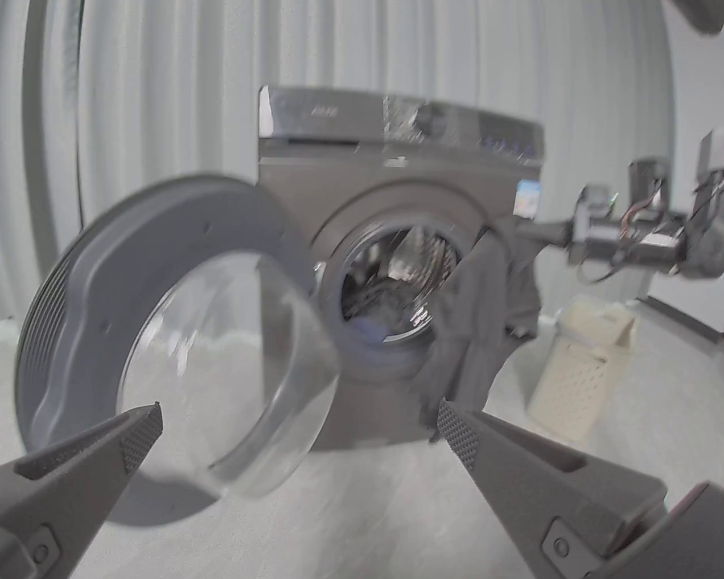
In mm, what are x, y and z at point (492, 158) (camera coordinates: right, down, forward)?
(265, -247, 539)

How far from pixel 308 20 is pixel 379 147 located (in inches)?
28.80

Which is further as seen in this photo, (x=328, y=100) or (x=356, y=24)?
(x=356, y=24)

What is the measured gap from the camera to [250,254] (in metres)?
0.326

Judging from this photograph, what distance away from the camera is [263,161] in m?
0.441

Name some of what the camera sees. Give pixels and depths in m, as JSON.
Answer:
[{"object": "machine", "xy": [341, 165], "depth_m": 0.476}]

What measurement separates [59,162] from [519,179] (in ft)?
4.727

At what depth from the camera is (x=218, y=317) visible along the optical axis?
287 mm

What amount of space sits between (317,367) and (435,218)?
356 mm

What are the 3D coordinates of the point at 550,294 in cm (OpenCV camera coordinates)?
(108.6, 4.4, 160.9)

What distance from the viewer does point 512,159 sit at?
1.783 feet

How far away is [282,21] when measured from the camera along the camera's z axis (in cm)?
74.6

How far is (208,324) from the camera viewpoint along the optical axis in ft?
0.890

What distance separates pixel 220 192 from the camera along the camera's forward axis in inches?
9.95

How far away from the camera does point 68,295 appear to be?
0.486 feet

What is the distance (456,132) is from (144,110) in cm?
100.3

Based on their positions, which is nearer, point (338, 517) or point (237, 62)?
point (338, 517)

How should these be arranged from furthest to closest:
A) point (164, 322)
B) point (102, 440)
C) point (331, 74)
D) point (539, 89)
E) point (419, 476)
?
point (539, 89) > point (331, 74) > point (419, 476) > point (164, 322) > point (102, 440)
